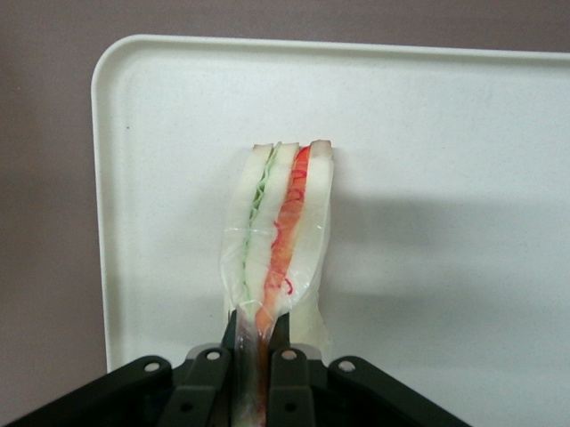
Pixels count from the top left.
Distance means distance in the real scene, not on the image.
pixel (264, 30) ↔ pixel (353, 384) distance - 19.0 centimetres.
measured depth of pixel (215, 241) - 23.0 centimetres.
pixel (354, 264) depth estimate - 22.4 centimetres.
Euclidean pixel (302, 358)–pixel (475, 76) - 18.1 centimetres.
